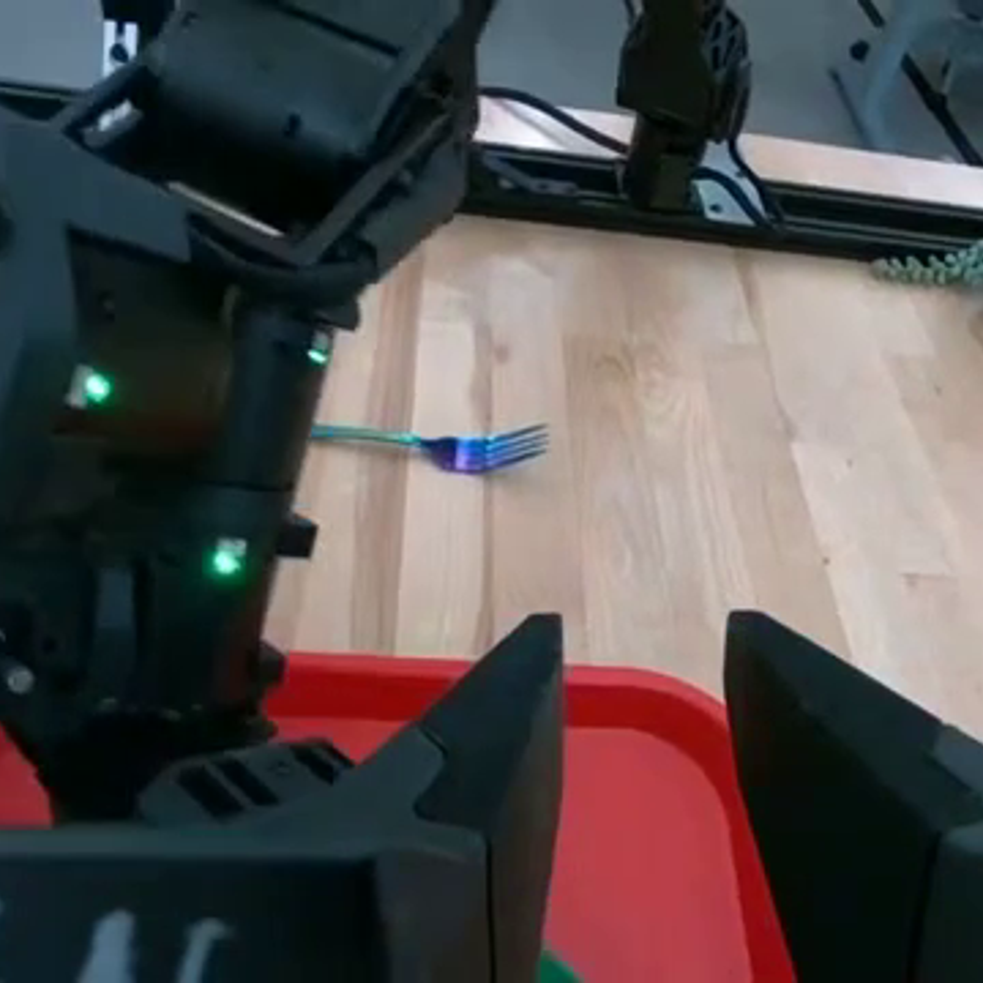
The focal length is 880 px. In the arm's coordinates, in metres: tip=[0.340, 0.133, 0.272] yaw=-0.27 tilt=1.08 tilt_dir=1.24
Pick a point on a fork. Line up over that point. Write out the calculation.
Fork: pixel (476, 454)
Spot straight below the gripper: below the picture
Offset right in the picture ≈ -0.024 m
Offset up in the picture ≈ 0.287 m
Picture right, in the arm's axes = (cos(yaw), sin(yaw)) = (cos(-0.27), sin(-0.27)) = (0.964, -0.267)
Picture up, in the arm's axes = (-sin(yaw), cos(yaw)) = (0.267, 0.964)
Move = offset right * picture right + offset up * picture up = -0.024 * (0.964, -0.267) + 0.287 * (0.267, 0.964) = (0.053, 0.283) m
New position = tip + move = (0.340, 0.133) + (0.053, 0.283) = (0.393, 0.416) m
Length of the move = sqrt(0.053^2 + 0.283^2) = 0.288 m
Lined up before the move (within 0.02 m)? 0.288 >= 0.02, so no
